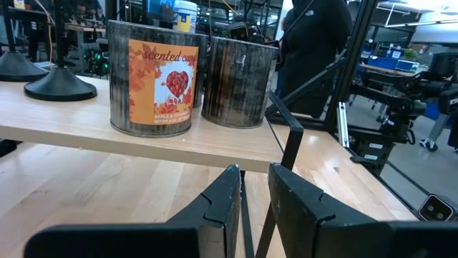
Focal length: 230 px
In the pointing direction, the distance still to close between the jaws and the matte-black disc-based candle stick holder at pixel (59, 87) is 15.4 cm.
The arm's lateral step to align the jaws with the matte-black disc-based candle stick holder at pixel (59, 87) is 19.7 cm to the left.
